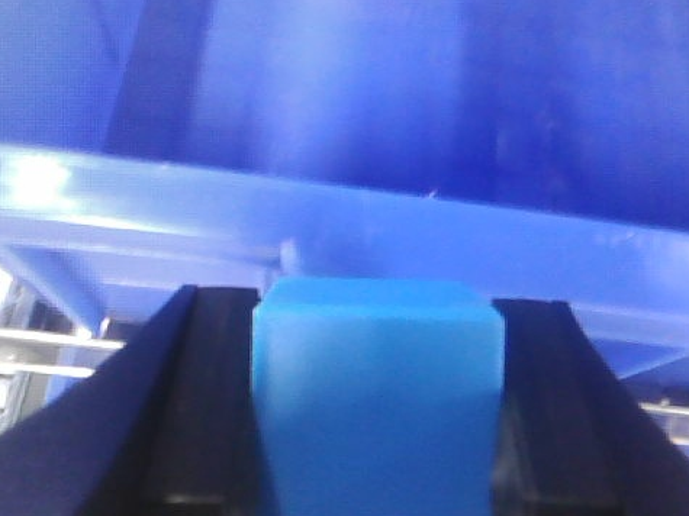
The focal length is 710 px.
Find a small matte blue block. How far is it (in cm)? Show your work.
Location: (379, 374)
Endpoints: (258, 421), (496, 423)
Span in pixels = √((496 − 258)² + (423 − 421)²) = 238 px
True span ≈ 3.1 cm
Depth = focal length × true span / span in pixels = 710 × 3.1 / 238 = 9.2 cm
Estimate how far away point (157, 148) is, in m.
0.345
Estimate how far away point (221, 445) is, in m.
0.083
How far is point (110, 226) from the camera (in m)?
0.154
